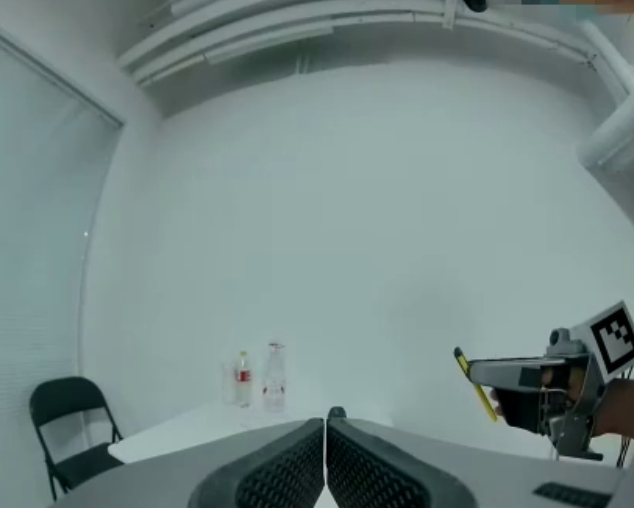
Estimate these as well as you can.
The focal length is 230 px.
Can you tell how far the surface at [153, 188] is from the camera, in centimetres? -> 148.5 cm
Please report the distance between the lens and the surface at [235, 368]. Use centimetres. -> 93.7 cm
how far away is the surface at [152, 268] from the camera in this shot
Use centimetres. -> 127.7 cm
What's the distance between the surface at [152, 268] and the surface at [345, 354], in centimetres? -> 123.2 cm
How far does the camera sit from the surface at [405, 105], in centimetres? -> 122.0 cm
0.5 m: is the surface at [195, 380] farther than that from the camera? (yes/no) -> yes
